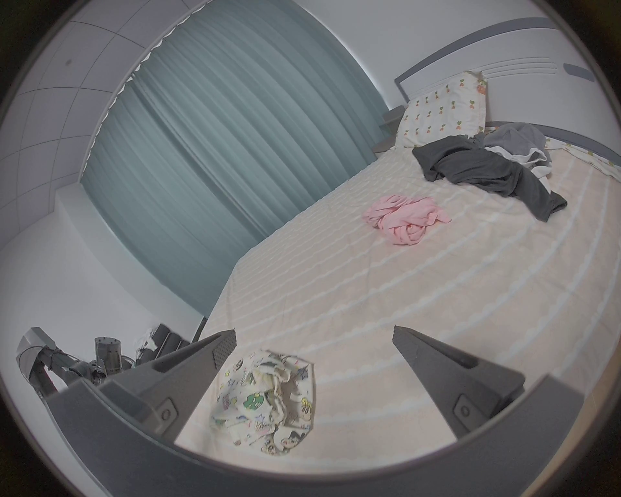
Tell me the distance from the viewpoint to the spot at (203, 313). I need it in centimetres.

204.8 centimetres.

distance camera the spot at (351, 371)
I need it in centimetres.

25.9 centimetres.

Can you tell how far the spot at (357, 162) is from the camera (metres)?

1.414 metres.

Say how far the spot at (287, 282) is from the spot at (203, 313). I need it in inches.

84.4 inches.

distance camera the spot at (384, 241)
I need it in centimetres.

45.9 centimetres.

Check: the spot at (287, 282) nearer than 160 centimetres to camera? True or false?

True.

